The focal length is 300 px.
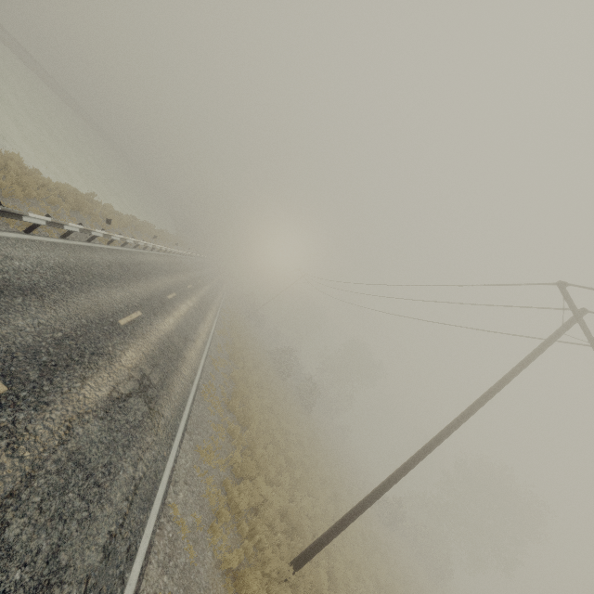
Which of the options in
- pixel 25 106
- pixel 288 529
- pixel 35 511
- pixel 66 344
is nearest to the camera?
pixel 35 511

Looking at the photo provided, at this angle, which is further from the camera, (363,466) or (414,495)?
(363,466)

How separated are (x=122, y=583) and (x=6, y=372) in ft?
12.9

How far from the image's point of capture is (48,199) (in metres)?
12.5

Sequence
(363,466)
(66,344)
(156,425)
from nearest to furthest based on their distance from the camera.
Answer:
(66,344), (156,425), (363,466)

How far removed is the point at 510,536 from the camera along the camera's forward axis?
3247cm

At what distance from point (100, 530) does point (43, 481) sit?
1212 millimetres

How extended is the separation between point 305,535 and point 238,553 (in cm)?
470

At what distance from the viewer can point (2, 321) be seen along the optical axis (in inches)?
230

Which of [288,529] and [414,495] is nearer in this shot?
[288,529]

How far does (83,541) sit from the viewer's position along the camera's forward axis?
14.5 ft

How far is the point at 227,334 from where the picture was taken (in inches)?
1032

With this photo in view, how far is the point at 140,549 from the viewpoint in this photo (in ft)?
17.0

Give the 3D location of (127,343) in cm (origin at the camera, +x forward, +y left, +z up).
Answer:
(946, 540, -149)

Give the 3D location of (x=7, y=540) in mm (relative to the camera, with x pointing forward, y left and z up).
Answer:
(3645, 3548, -2990)

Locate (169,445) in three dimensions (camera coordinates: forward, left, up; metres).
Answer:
(7.90, 3.40, -3.94)

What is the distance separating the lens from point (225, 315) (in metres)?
33.5

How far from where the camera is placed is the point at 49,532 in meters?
4.10

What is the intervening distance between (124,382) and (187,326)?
9.02 metres

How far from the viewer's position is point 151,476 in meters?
6.55

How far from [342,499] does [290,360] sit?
2111 centimetres

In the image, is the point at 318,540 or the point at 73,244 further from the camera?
the point at 73,244
